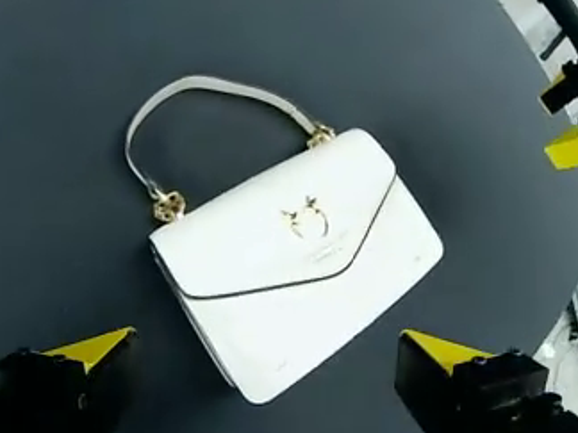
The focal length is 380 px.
The point at (x=54, y=328) appears at a camera distance of 23.5 cm.
The actual distance between the bag near (x=295, y=253) and the point at (x=268, y=344) is close to 6.2 cm.
From the point at (x=161, y=398) to the point at (x=154, y=93) it is 25.4 cm.
The point at (x=93, y=54) sits 29.1 cm from the camera.
Along the camera's viewing axis, the bag near (x=295, y=253) is 24.9 cm out.
